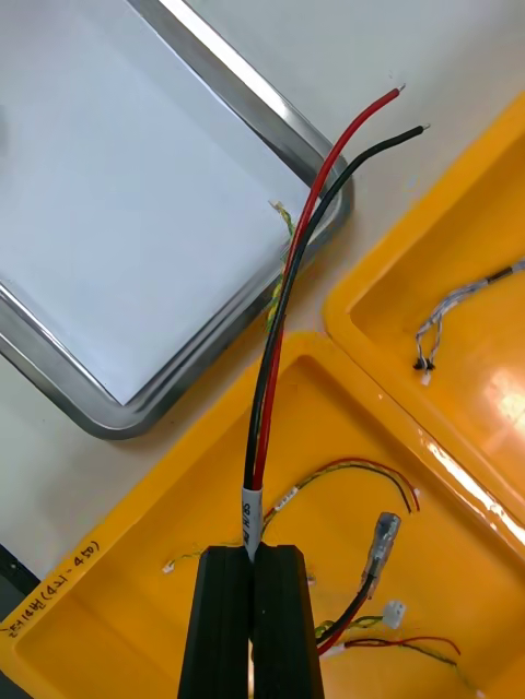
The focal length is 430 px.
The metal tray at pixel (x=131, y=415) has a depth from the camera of 12.4 inches.
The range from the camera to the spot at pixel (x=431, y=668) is 13.5 inches.
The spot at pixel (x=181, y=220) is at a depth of 12.4 inches.
